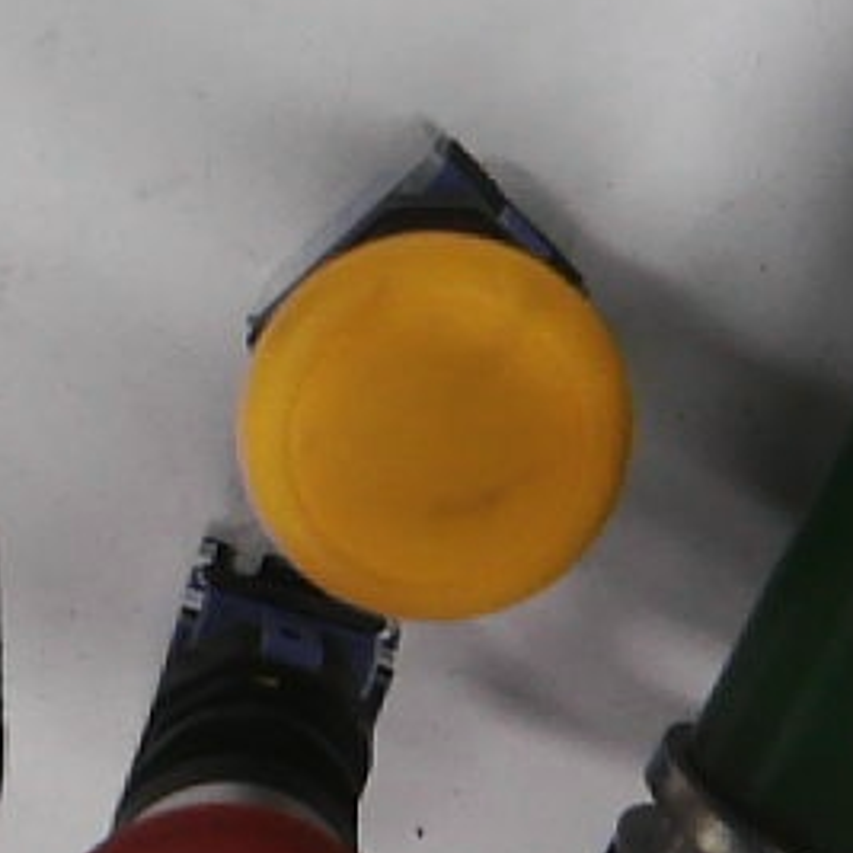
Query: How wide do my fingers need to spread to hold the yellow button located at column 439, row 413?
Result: approximately 37 millimetres
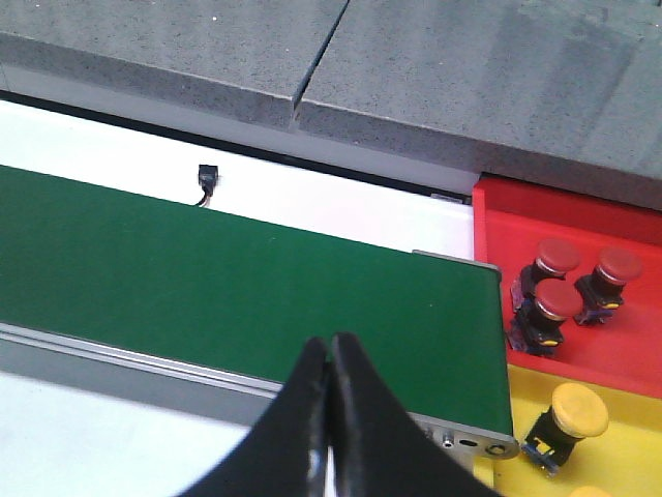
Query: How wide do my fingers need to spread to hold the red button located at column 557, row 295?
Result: approximately 36 millimetres
